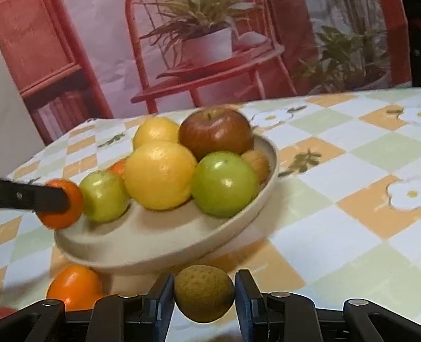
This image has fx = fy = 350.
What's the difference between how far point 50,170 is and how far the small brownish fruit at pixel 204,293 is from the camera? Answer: 38.4 centimetres
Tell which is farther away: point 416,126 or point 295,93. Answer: point 295,93
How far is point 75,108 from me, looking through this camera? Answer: 90.1 centimetres
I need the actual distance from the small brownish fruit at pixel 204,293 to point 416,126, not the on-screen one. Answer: 27.6 centimetres
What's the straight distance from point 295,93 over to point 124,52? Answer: 52.2 centimetres
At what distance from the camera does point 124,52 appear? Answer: 88.9 centimetres
